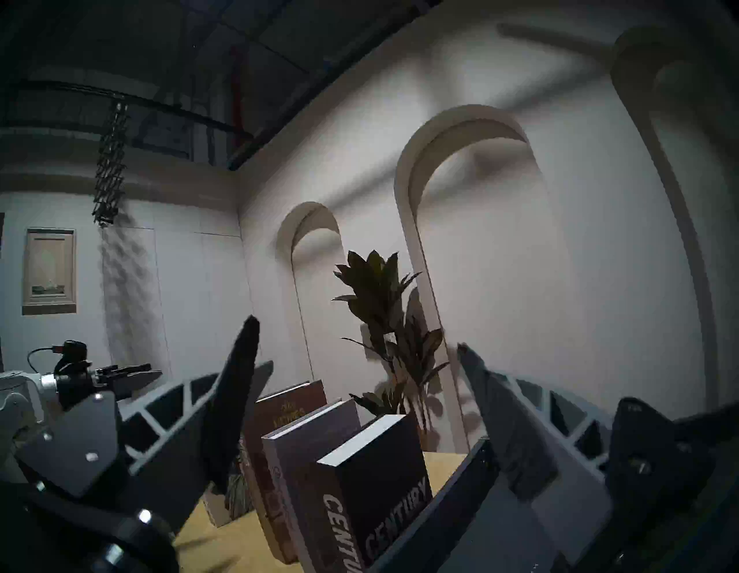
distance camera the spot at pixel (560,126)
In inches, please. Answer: 46 in
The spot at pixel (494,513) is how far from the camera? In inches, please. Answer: 13 in
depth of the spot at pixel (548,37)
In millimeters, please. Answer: 1134 mm
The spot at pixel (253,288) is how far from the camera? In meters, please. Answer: 2.64 m
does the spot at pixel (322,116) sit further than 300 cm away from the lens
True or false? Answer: false
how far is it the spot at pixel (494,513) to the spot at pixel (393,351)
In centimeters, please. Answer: 125 cm
